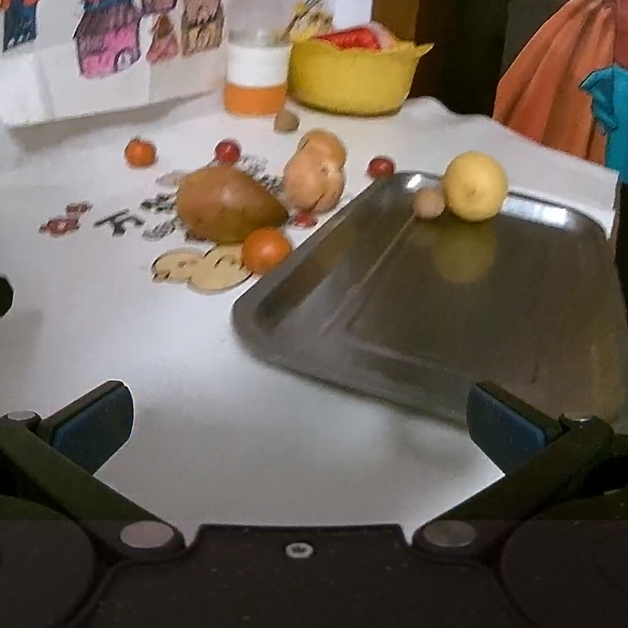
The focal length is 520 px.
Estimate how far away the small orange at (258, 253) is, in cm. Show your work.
Real span ~ 3.1 cm
Edge pixels: (244, 266), (283, 232)
Span in the image = sqrt((283 - 244)**2 + (266 - 232)**2) = 52 px
Depth = focal length * real span / span in the image = 520 * 3.1 / 52 = 31.0 cm
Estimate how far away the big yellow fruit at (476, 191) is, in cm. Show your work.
Real span ~ 5.5 cm
Edge pixels: (467, 153), (484, 220)
Span in the image = sqrt((484 - 467)**2 + (220 - 153)**2) = 69 px
Depth = focal length * real span / span in the image = 520 * 5.5 / 69 = 41.4 cm
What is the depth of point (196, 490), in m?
0.182
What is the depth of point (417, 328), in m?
0.279
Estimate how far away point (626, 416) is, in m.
0.190
